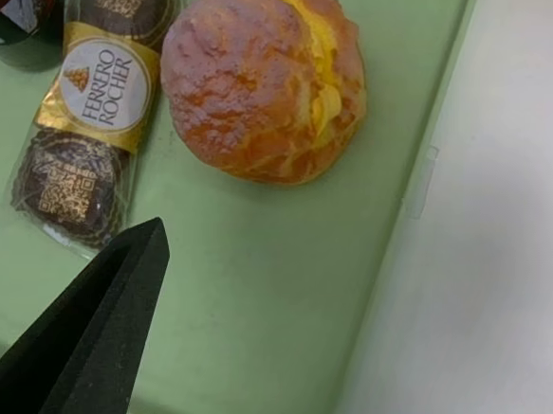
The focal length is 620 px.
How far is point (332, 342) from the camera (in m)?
0.24
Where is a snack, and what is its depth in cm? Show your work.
Position in the image: (263, 81)
Edge pixels: (162, 81), (364, 81)
Apparent span = 364 − 162 = 202 px
True span ≈ 7.2 cm
Distance from the camera = focal length × true span / apparent span = 620 × 7.2 / 202 = 22.1 cm
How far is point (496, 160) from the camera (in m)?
0.25
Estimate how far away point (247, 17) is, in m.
0.20
